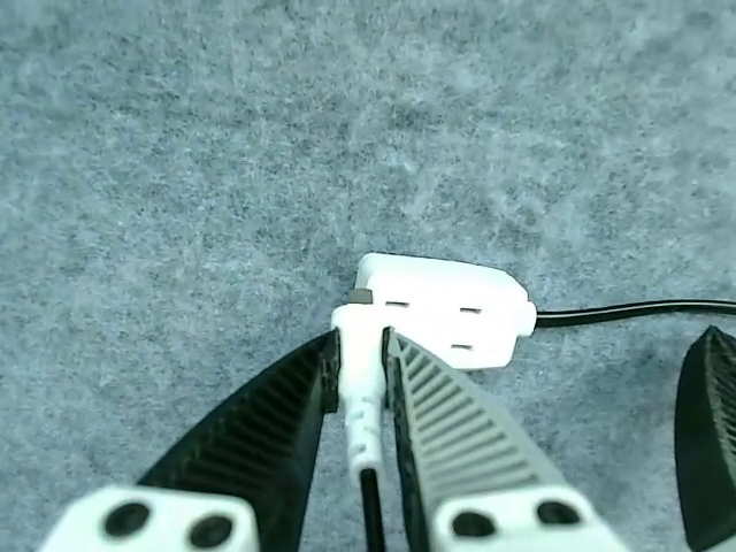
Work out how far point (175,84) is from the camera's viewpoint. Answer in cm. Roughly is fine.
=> 15 centimeters
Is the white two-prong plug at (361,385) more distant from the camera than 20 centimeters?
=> Nope
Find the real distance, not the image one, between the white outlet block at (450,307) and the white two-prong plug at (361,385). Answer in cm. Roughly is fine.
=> 4 centimeters
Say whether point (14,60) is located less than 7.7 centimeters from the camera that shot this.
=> Nope
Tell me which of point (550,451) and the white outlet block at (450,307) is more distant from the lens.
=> Point (550,451)
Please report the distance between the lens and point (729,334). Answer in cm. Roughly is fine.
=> 18 centimeters
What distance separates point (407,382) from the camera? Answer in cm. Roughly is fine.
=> 11 centimeters
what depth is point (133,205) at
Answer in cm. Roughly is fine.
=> 16 centimeters
